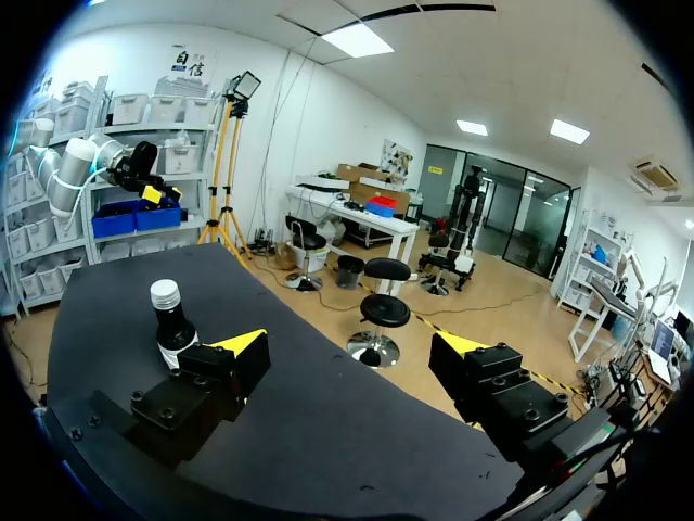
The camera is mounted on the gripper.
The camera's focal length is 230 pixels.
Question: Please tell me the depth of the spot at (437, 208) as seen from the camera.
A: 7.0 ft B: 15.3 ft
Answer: B

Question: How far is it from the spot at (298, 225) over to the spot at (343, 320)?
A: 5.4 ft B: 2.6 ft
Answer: B

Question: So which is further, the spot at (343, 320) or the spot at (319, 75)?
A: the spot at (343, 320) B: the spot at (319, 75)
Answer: B

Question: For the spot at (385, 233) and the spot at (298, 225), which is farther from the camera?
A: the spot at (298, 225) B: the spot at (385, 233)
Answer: B

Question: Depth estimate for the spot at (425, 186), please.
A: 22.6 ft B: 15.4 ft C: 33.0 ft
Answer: B

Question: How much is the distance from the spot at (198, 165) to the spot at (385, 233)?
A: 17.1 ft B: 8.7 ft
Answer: B

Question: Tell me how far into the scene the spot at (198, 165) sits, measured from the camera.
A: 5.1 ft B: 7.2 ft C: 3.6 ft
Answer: A

